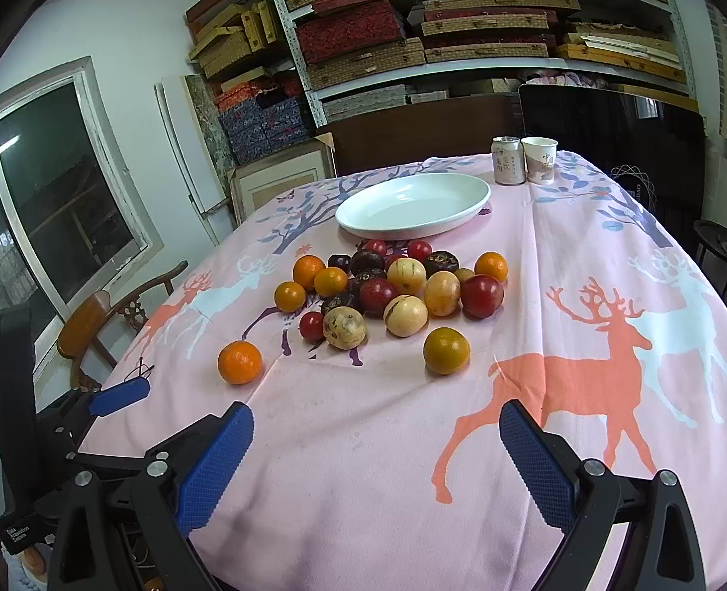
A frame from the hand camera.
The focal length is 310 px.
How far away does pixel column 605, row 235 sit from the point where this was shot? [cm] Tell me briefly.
The camera is 28.1 centimeters from pixel column 605, row 235.
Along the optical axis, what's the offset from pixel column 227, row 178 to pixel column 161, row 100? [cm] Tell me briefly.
Approximately -48.1 centimeters.
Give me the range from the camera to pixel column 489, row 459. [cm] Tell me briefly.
The camera is 14.9 centimeters from pixel column 489, row 459.
